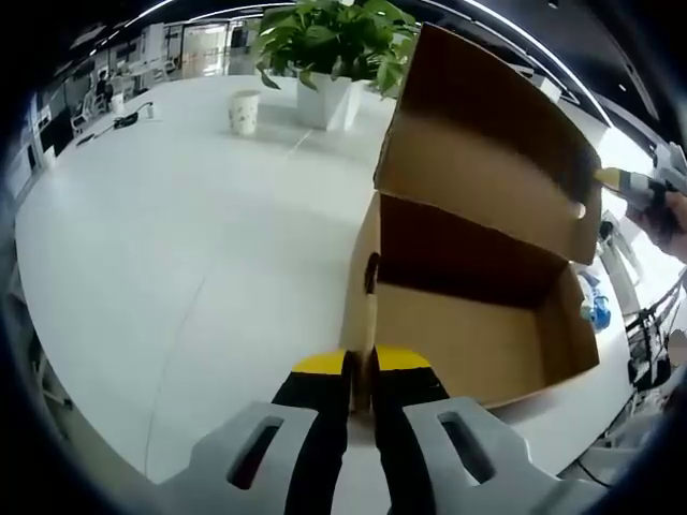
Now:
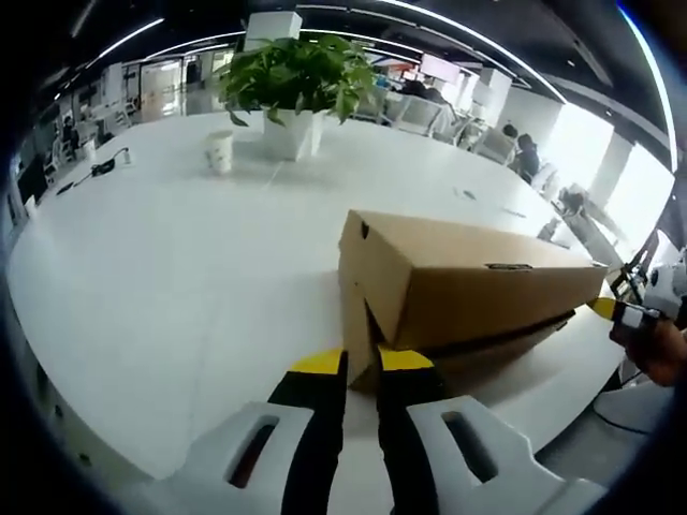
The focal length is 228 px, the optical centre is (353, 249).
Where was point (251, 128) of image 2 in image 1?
[283, 92]
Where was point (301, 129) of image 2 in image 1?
[335, 97]
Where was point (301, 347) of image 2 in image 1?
[291, 348]
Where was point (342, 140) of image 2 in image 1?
[381, 116]
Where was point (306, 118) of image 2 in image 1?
[343, 86]
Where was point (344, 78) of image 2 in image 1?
[390, 50]
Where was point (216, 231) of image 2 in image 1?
[223, 196]
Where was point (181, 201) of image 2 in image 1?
[194, 160]
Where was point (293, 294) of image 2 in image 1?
[294, 283]
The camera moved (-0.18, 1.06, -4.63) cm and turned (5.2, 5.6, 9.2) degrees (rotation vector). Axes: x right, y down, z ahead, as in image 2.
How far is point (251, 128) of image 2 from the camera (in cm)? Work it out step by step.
Same point in image 1: (283, 92)
Lens distortion: too large to triangulate
Depth ≈ 65.5 cm
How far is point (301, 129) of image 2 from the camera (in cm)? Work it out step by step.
Same point in image 1: (335, 97)
Lens distortion: too large to triangulate
Depth ≈ 43.3 cm
